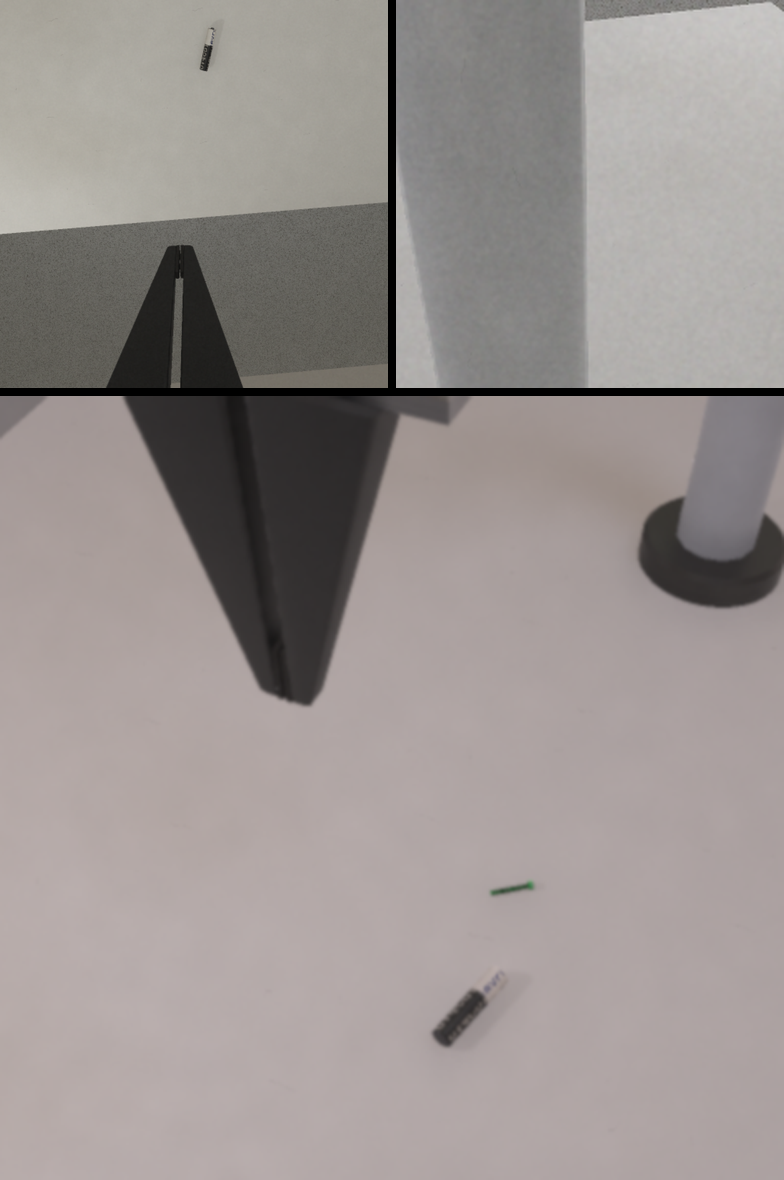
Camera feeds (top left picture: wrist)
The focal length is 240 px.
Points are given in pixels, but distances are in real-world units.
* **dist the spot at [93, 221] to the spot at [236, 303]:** 1.961 m
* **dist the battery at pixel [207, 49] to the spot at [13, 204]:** 0.423 m
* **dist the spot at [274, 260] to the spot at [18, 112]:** 1.728 m
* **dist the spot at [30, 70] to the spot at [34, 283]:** 1.917 m
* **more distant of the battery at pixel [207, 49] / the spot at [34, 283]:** the spot at [34, 283]
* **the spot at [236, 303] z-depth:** 2.096 m
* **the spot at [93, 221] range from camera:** 0.473 m
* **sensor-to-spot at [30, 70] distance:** 0.307 m
